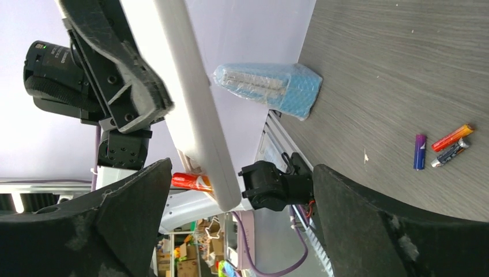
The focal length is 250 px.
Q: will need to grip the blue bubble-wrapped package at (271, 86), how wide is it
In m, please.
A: 0.09 m
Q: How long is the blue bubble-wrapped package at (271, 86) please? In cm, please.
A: 20 cm
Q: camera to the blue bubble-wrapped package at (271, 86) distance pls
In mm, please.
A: 517 mm
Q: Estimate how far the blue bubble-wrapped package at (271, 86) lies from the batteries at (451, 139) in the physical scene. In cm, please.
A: 32 cm
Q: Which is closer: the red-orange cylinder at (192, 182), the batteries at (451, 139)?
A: the red-orange cylinder
